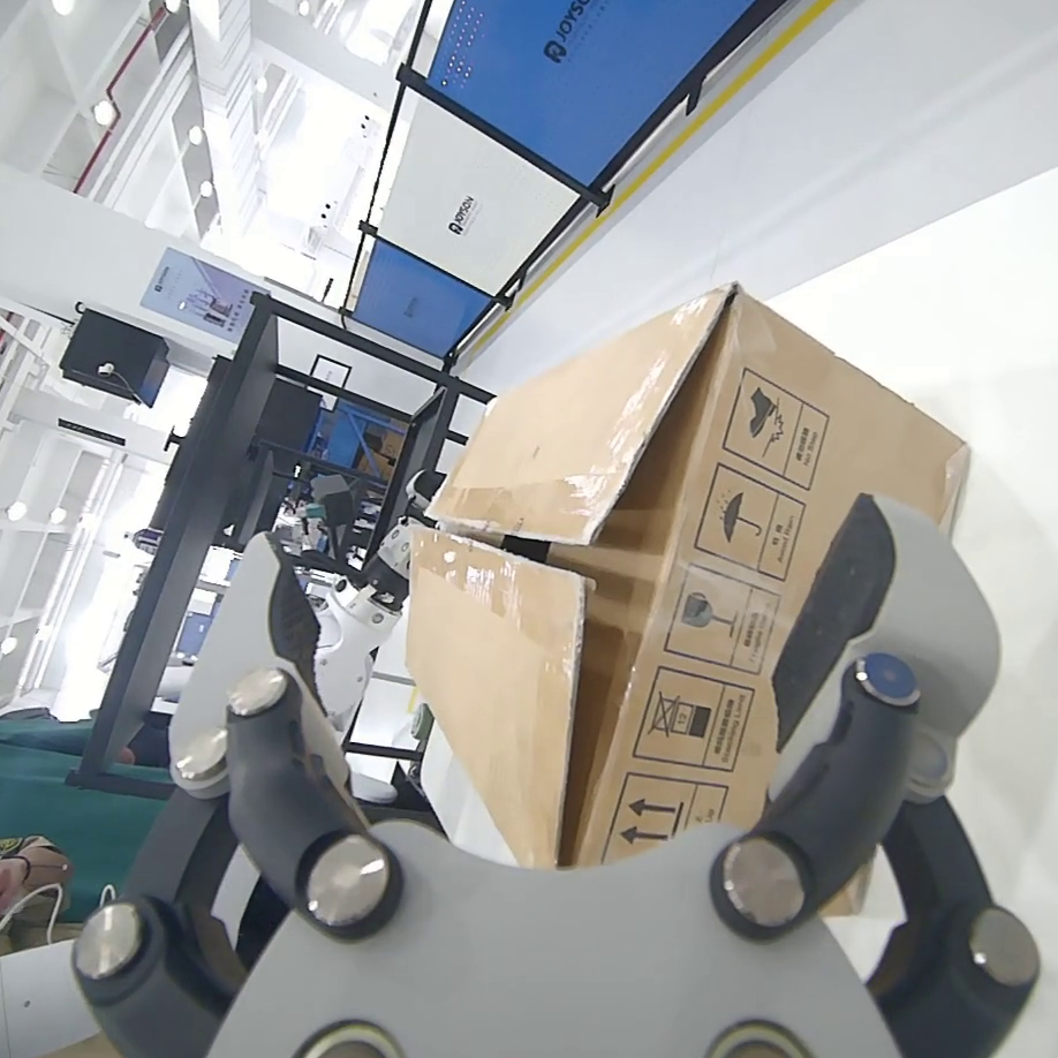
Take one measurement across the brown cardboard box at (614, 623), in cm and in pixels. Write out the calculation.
Physical span: about 24.4 cm
Opposite edges: (490, 813), (805, 334)
Span in pixels = sqrt((805 - 490)^2 + (813 - 334)^2) = 573 px
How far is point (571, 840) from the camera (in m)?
0.199
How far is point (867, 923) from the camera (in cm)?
25.3
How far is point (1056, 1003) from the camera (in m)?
0.188
